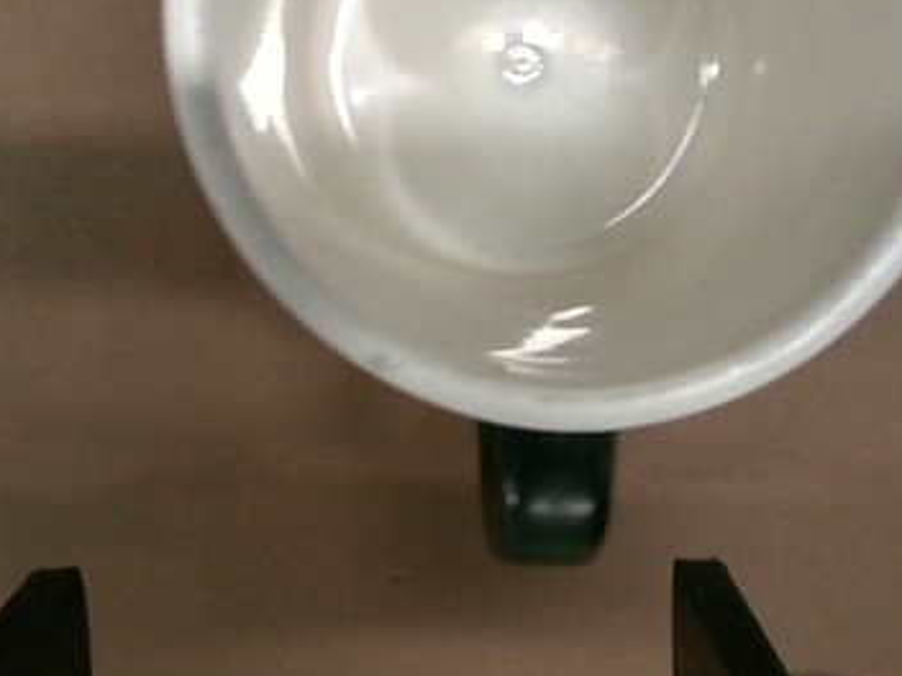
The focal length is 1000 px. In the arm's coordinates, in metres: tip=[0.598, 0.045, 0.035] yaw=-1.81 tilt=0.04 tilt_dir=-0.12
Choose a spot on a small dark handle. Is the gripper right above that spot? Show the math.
Small dark handle: at (544, 487)
Spot straight below the gripper: (393, 493)
Offset right in the image ≈ 0.025 m
Offset up in the image ≈ 0.020 m
Image right, in the arm's axes = (cos(yaw), sin(yaw)) = (cos(-1.81), sin(-1.81)) = (-0.237, -0.972)
Image up, in the arm's axes = (-sin(yaw), cos(yaw)) = (0.972, -0.237)
Move = offset right × image right + offset up × image up = 0.025 × (-0.237, -0.972) + 0.020 × (0.972, -0.237) = (0.014, -0.029) m
Goal = tip + move = (0.598, 0.045) + (0.014, -0.029) = (0.612, 0.016) m
Distance to move = √(0.014² + (-0.029)²) = 0.032 m
Lined up (within 0.02 m)? 0.032 ≥ 0.02, so no
